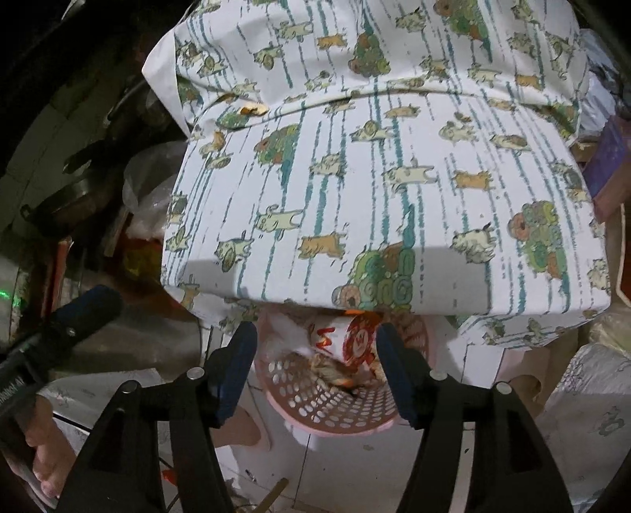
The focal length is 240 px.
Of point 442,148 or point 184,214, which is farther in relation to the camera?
point 184,214

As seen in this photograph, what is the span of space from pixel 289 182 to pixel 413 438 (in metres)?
0.518

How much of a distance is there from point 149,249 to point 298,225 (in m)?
0.478

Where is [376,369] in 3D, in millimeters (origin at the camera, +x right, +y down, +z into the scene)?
(100, 172, 356)

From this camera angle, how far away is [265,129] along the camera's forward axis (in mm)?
309

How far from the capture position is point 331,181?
0.233 metres

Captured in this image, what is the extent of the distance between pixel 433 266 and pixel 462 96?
240mm

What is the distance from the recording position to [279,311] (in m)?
0.352

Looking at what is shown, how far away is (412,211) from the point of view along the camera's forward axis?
0.192 m

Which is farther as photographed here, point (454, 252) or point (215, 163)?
point (215, 163)

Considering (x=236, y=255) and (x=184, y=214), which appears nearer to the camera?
(x=236, y=255)

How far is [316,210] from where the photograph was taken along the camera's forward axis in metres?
0.227

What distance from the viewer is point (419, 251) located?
7.06 inches

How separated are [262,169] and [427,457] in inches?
11.91

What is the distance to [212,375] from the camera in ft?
0.243

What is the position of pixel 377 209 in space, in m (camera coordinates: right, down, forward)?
(0.056, -0.048, 0.205)

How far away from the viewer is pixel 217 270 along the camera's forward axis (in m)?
0.247

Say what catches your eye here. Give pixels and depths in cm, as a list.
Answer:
- white cup [347, 343]: 33.9 cm
